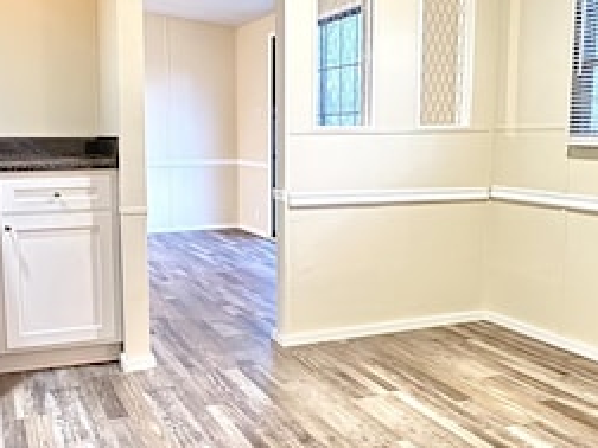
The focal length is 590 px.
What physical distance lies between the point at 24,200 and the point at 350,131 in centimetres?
177

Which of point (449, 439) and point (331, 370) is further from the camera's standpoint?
point (331, 370)

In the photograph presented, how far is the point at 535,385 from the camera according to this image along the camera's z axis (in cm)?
297

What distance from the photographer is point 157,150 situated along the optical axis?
682cm

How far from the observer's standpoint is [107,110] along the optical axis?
2881 millimetres

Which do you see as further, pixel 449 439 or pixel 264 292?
pixel 264 292

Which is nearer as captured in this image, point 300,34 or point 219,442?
point 219,442

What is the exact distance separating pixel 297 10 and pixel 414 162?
111 centimetres

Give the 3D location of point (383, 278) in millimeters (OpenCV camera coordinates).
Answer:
(449, 310, 3600)

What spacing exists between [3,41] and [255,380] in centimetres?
218

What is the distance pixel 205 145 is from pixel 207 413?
16.6 feet

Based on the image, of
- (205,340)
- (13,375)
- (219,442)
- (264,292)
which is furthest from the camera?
(264,292)

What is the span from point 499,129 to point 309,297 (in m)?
1.54

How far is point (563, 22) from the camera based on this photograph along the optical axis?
335 centimetres

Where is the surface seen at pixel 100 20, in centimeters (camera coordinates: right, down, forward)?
(-108, -111, 302)

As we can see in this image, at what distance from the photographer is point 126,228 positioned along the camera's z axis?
2.75 m

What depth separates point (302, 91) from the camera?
3.18 meters

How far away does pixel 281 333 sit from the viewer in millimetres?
3346

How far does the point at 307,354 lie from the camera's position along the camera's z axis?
127 inches

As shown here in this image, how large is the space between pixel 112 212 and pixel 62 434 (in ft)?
3.40

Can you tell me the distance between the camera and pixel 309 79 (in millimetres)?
3186

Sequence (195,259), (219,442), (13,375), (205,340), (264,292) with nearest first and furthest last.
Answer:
(219,442), (13,375), (205,340), (264,292), (195,259)

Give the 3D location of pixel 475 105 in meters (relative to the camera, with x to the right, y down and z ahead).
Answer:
(1.00, -0.72, 3.71)
